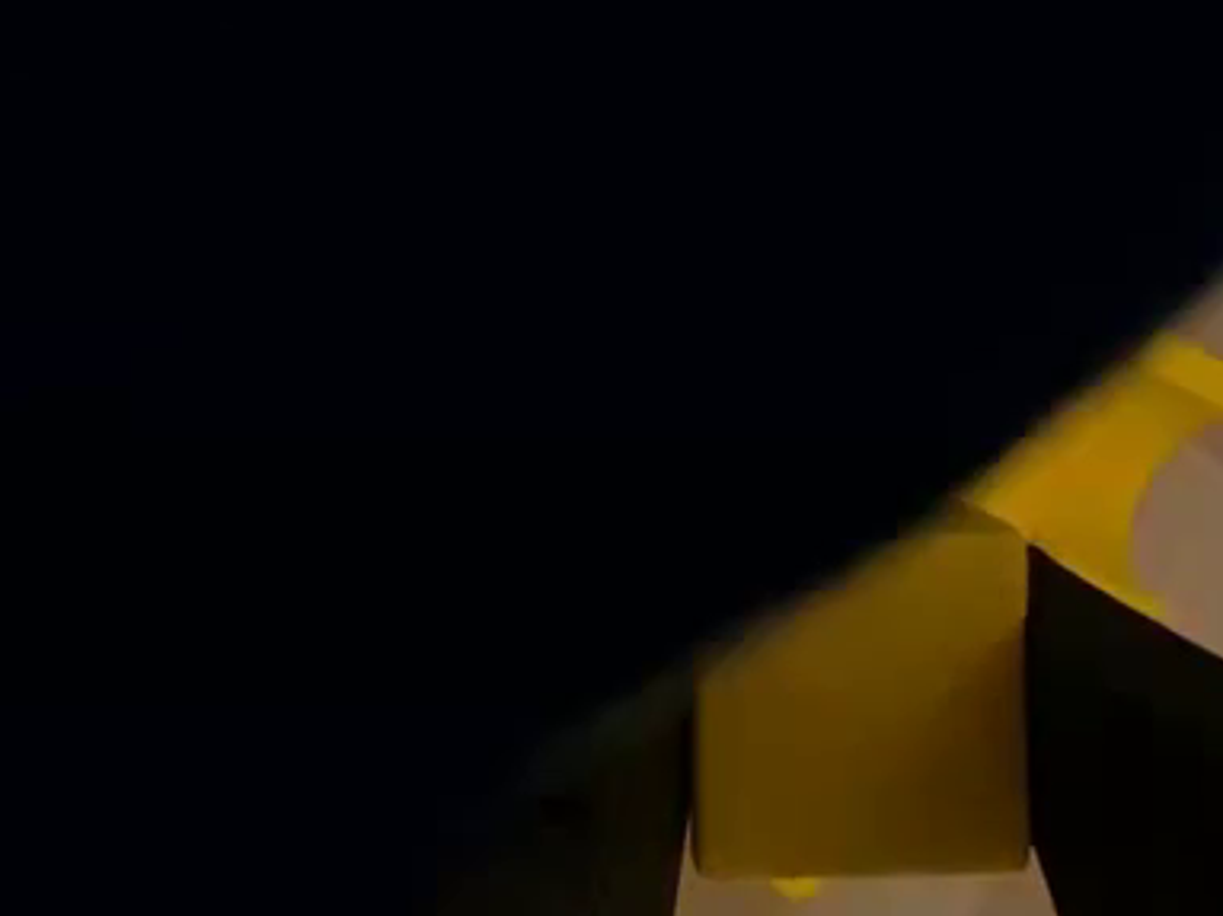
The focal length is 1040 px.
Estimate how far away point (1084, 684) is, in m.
0.081
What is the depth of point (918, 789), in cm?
9.2
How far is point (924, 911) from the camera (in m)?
0.237
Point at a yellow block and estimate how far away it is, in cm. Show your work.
Position in the image: (860, 735)
Opposite edges: (702, 694), (1021, 690)
Span in the image = √((1021 − 702)² + (694 − 690)²) = 319 px
Actual span ≈ 2.9 cm
Distance from the camera = focal length × actual span ÷ span in the image = 1040 × 2.9 ÷ 319 = 9.5 cm
